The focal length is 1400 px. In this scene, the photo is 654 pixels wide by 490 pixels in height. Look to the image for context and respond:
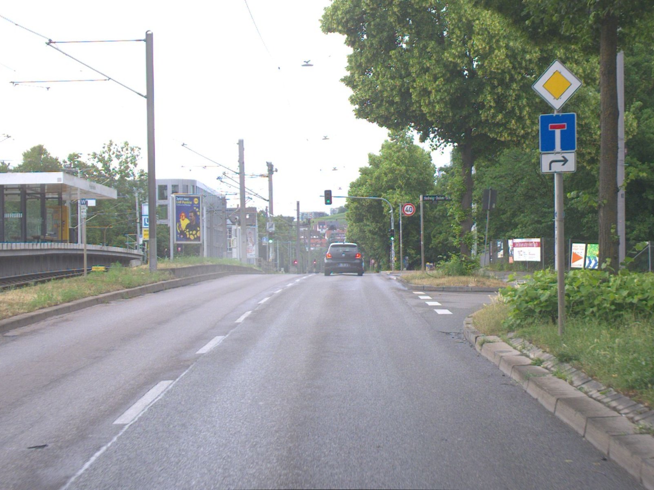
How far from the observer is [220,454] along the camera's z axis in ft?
30.2

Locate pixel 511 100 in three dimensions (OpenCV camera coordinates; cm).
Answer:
(487, -378, 3686)

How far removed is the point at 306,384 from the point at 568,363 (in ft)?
8.20

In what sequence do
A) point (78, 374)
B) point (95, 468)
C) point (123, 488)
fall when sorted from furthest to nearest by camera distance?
point (78, 374)
point (95, 468)
point (123, 488)

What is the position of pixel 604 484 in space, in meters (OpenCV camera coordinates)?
(1.64, 1.41, 8.27)

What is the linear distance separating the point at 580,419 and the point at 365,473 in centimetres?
249

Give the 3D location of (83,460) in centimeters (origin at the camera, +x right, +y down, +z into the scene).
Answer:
(-155, 137, 892)

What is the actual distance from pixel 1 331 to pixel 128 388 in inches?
283

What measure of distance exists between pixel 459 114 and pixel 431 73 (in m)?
1.46

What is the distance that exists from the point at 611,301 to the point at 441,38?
72.9 ft

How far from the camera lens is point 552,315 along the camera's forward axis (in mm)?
17316

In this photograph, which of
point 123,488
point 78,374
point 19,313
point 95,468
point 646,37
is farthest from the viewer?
point 19,313

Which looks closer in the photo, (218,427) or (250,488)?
(250,488)

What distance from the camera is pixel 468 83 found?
122 feet

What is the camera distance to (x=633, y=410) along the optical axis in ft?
33.5

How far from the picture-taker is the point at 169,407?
11.7 metres

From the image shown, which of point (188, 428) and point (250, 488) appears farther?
point (188, 428)

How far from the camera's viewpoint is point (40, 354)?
16921 mm

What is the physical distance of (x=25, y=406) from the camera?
38.5ft

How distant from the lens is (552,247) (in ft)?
203

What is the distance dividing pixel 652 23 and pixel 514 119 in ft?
56.2

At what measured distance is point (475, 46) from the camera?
37.0 metres

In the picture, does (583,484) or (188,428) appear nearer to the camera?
(583,484)
